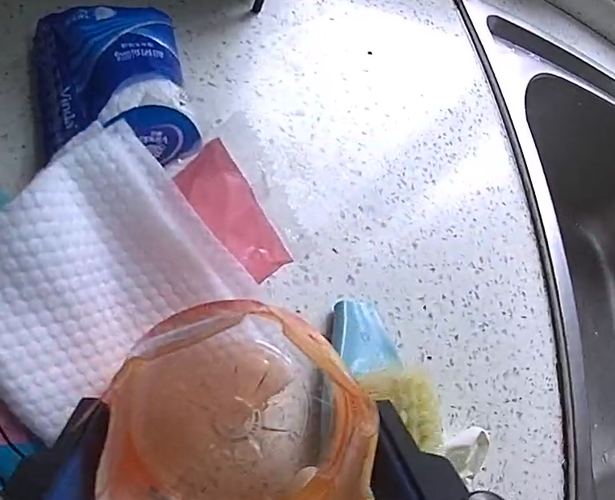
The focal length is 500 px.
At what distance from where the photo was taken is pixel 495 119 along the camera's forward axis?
262 mm

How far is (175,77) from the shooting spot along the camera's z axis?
0.16 m

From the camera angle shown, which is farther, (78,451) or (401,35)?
(401,35)

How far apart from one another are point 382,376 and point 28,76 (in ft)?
0.56

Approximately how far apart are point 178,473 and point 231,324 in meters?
0.03

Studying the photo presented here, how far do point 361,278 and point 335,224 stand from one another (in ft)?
0.07

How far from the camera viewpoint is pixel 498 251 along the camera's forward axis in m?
0.22

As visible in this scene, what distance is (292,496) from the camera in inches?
3.38

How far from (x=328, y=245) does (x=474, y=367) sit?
81mm

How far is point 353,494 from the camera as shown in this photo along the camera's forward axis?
0.293ft

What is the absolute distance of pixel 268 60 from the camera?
0.21 meters

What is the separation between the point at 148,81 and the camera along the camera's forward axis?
14.8 cm

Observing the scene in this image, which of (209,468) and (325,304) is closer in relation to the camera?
(209,468)

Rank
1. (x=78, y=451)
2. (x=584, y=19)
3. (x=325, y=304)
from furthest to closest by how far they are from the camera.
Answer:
(x=584, y=19) > (x=325, y=304) > (x=78, y=451)

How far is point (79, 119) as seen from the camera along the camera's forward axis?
14.5 cm

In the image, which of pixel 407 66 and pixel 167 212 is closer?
pixel 167 212

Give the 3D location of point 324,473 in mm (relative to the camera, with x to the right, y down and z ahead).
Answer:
(4, 42, 88)

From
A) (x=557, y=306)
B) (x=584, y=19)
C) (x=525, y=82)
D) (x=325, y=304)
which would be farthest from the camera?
(x=584, y=19)

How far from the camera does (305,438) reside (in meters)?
0.09

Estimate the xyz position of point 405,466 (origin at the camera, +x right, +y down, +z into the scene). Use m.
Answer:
(0.020, 0.040, 0.087)

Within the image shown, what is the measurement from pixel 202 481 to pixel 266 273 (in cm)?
8.0

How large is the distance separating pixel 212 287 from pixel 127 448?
0.06 m

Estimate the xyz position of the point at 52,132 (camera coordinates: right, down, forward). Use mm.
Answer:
(-84, -41, 146)
